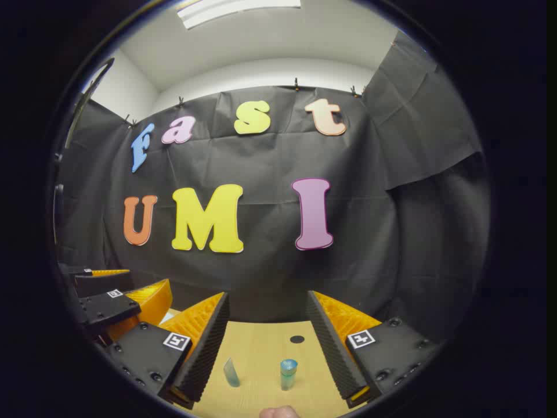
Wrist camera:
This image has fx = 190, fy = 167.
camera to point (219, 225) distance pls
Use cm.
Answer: About 82.5 centimeters
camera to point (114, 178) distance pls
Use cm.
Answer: About 101.0 centimeters
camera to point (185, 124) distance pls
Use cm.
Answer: About 99.0 centimeters
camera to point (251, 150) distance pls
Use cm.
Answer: About 90.4 centimeters
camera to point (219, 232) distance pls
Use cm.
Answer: About 81.8 centimeters
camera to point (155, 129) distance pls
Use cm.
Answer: About 103.7 centimeters
